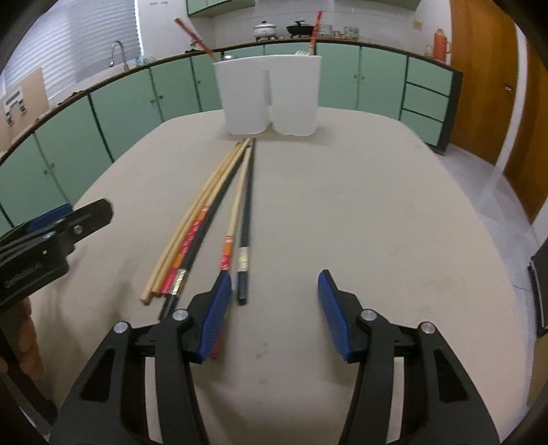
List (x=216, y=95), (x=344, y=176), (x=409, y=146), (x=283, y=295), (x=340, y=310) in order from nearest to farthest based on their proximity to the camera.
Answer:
(x=340, y=310) < (x=283, y=295) < (x=344, y=176) < (x=409, y=146) < (x=216, y=95)

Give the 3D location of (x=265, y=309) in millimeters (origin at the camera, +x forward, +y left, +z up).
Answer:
(119, 6, -51)

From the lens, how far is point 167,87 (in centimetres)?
119.7

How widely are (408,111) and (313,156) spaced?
1.60 m

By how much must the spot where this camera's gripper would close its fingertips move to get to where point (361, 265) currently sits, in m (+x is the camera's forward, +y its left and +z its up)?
(0.007, -0.059, 0.008)

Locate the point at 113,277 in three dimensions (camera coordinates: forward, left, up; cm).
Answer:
(13.5, 13.9, -4.5)

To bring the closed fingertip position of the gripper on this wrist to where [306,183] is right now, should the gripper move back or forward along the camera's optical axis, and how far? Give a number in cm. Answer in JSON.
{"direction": "forward", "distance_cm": 7.4}

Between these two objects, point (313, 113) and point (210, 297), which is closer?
point (210, 297)

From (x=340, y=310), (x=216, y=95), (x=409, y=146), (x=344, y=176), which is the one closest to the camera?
(x=340, y=310)

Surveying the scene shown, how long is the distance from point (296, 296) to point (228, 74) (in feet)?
0.93

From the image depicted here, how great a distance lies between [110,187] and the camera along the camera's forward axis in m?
0.24

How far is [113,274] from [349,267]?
0.625 ft

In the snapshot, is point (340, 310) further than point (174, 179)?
No

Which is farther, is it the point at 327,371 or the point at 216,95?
the point at 216,95

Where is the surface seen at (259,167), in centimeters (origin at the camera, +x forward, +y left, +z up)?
(23.1, 1.8, 6.4)

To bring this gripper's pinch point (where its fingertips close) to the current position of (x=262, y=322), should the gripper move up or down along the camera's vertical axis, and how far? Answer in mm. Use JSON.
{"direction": "down", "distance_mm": 21}

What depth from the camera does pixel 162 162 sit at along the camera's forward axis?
266 millimetres

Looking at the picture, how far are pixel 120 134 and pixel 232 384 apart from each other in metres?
1.57

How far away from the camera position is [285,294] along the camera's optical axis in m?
0.13

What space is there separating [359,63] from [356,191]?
1.62 metres

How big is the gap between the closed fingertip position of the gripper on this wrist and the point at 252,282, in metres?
0.02

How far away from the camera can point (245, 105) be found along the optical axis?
269 mm

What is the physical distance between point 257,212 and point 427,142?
180.6 centimetres

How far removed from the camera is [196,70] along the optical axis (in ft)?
4.50

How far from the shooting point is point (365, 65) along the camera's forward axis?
1.13 meters

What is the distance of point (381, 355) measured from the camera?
0.171ft

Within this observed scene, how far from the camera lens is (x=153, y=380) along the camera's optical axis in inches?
3.28
